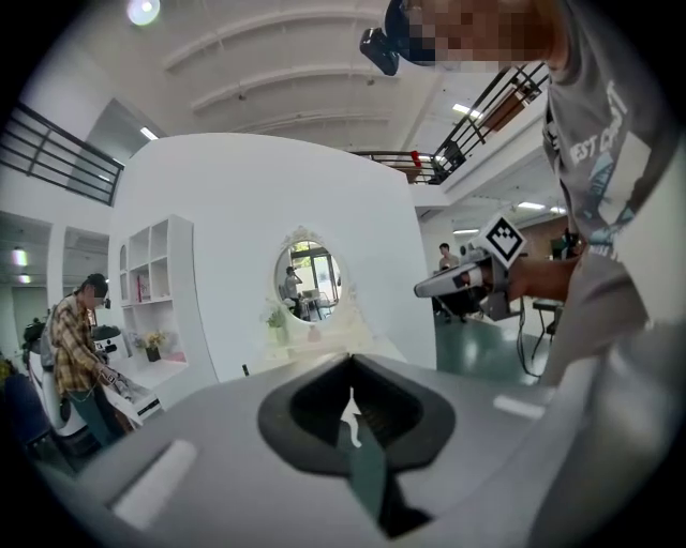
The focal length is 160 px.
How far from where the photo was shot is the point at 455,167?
267.2cm

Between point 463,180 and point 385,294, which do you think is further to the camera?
point 463,180

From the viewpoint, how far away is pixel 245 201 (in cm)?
109.3

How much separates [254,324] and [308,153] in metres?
1.426

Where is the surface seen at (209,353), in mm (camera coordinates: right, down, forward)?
(-1168, 689, 1065)

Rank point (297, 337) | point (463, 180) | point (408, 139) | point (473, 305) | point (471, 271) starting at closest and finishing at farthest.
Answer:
point (471, 271) → point (473, 305) → point (297, 337) → point (463, 180) → point (408, 139)

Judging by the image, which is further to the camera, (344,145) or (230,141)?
(344,145)

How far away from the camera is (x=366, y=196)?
1147 millimetres

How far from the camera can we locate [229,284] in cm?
108.2

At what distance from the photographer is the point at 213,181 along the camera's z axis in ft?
3.560

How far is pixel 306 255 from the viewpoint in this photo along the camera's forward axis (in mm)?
1128

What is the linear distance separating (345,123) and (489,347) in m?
5.990

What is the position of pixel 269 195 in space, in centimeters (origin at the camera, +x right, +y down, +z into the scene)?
(-58.0, -60.3, 110.0)

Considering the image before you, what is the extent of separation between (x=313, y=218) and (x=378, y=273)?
0.607m

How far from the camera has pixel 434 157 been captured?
114.14 inches

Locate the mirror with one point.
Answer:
(304,282)

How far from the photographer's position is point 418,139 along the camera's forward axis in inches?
140.80

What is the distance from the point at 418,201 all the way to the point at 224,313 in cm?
343.7
